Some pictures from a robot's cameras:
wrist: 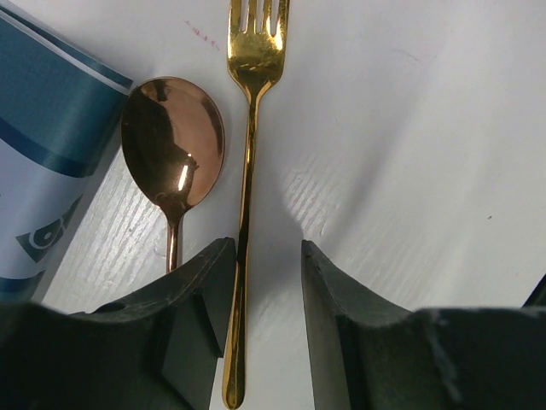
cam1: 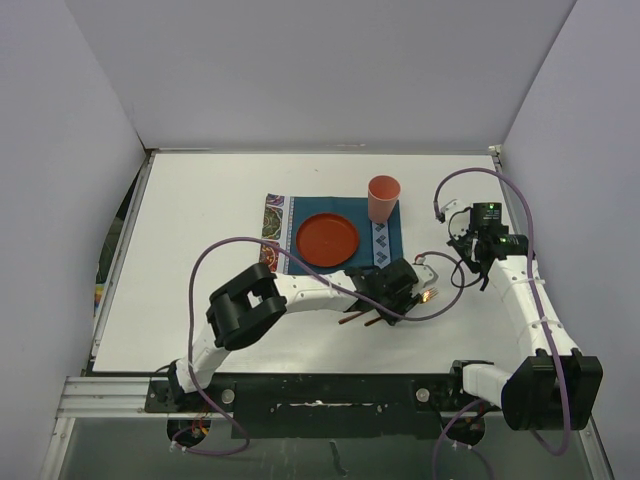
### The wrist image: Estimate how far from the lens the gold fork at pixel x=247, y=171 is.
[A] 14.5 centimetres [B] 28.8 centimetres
A

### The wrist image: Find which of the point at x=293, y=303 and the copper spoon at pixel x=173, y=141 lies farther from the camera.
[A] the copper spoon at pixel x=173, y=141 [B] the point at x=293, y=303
B

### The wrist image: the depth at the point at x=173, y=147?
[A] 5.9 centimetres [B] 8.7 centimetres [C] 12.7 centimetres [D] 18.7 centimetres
C

